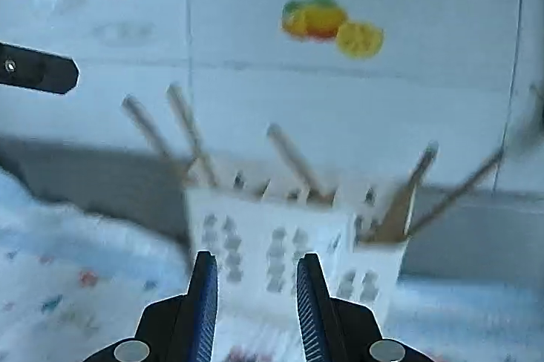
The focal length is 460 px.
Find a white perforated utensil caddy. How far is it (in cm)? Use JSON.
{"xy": [259, 222], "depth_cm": 37.1}
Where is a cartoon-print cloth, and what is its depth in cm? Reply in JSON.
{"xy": [24, 285], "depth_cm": 45.9}
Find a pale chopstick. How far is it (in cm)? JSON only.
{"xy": [180, 107], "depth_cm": 49.9}
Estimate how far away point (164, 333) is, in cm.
9.0
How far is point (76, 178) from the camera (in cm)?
55.6
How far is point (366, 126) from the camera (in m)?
0.447
